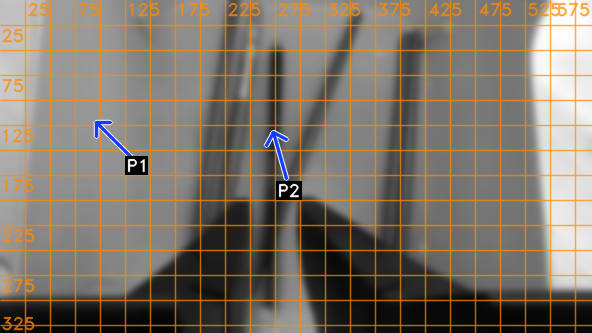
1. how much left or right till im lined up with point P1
left by 0.056m
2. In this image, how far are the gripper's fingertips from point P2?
about 0.064m
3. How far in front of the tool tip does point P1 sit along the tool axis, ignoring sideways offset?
about 0.017m
